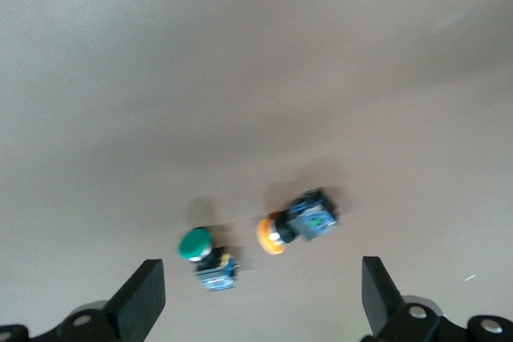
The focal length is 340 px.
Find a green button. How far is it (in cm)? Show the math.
Location: (198, 239)
Endpoints: (183, 257), (206, 229)
Span in the image = sqrt((206 - 183)^2 + (257 - 229)^2) = 36 px
Actual span ≈ 3.7 cm
Depth = focal length * actual span / span in the image = 340 * 3.7 / 36 = 34.9 cm
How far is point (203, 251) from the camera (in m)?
0.370
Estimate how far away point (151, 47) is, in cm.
28.1
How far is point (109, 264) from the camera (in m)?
0.446
